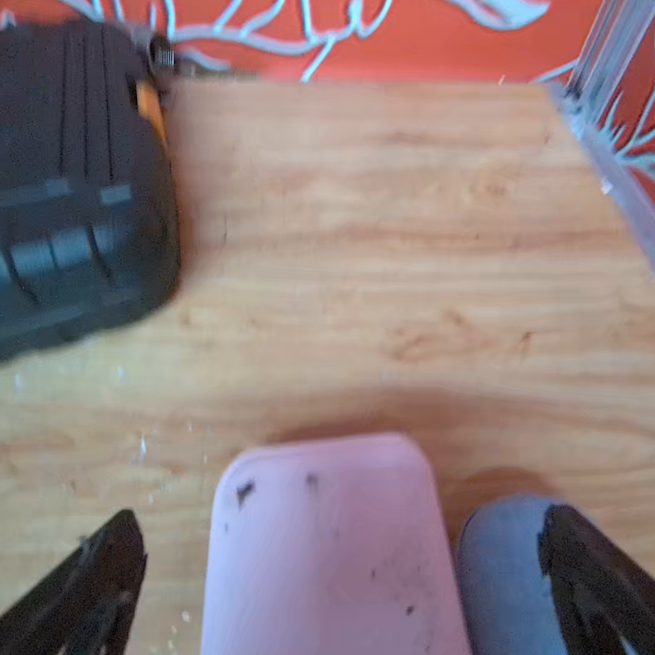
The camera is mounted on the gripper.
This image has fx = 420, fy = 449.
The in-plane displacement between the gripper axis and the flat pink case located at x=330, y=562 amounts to four millimetres left and sixty-five millimetres down.
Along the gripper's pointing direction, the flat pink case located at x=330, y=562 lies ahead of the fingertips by thirty-three millimetres.
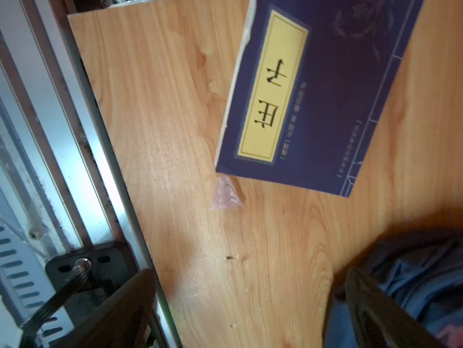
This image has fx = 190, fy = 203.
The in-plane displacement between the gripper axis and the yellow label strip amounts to twenty-one millimetres right and seventy-three millimetres up.
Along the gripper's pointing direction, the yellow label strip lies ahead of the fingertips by ninety-two millimetres.
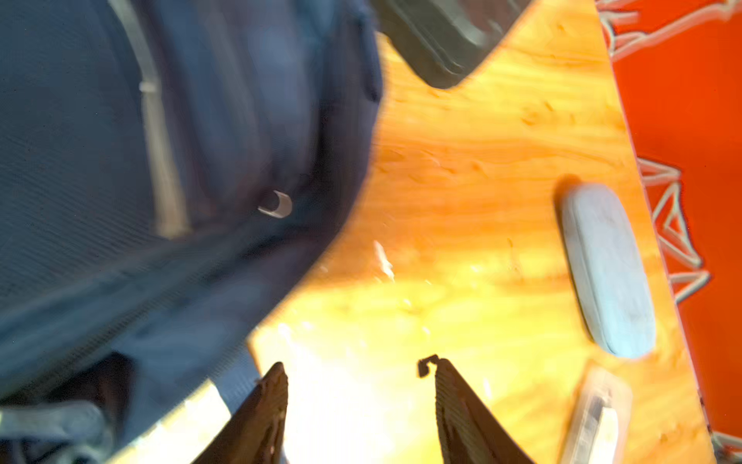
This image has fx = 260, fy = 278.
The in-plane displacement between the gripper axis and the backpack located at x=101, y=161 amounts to one hundred five millimetres left and sixty-one millimetres up.
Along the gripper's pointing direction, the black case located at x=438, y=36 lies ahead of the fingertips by one hundred eighty-six millimetres.
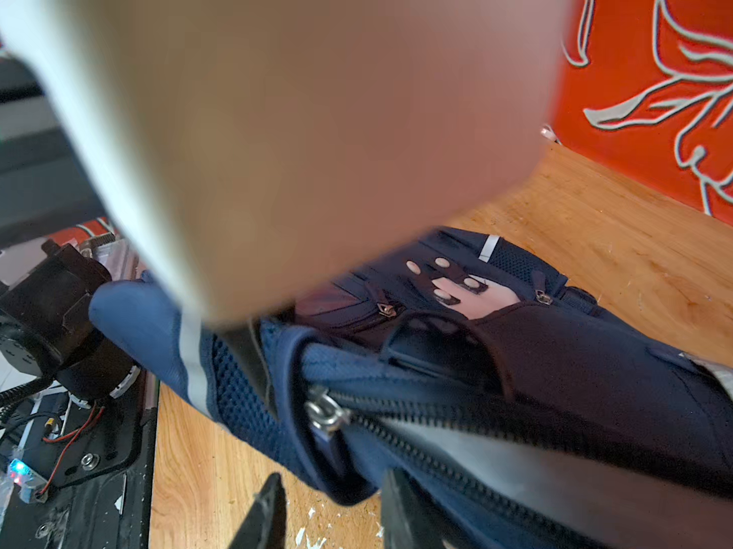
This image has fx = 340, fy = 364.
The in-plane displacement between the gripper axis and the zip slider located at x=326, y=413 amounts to one millimetre left and eighteen millimetres up.
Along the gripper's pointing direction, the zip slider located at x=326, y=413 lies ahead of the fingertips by seven millimetres.
